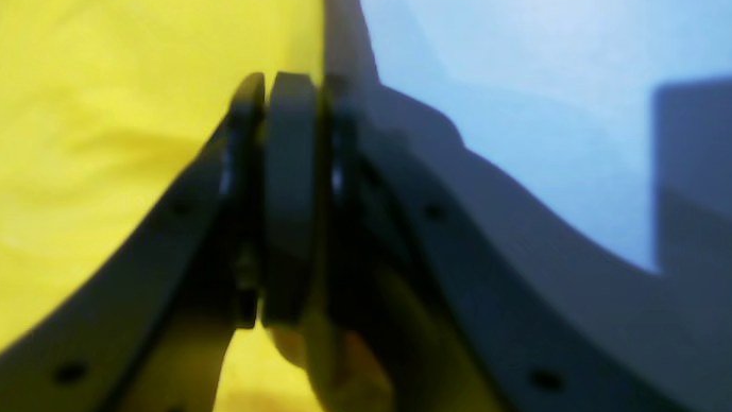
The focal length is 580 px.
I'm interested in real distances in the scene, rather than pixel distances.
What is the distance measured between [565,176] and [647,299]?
23 millimetres

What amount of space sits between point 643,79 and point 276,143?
0.191 ft

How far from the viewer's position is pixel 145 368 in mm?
59

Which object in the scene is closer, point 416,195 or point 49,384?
point 49,384

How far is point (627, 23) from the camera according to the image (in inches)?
3.70

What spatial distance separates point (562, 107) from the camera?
100 millimetres

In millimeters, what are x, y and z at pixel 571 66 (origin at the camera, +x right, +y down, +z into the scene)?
(33, -23, 99)

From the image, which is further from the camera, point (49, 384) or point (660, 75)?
point (660, 75)

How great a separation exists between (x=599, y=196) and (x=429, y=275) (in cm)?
4.2

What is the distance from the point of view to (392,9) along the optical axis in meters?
0.110

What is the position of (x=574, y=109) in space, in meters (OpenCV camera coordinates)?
(0.034, -0.016, 0.100)

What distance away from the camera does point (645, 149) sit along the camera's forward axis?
97mm

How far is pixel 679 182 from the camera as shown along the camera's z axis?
0.314 feet

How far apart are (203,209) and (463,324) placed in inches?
1.53

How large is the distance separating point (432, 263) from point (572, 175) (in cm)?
4.1

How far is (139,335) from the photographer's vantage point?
0.062 metres

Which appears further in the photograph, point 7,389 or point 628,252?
point 628,252

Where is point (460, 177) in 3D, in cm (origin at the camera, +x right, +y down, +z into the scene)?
(1.7, -0.5, 11.0)

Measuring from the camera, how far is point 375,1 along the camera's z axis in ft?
0.364

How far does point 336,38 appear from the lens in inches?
4.49
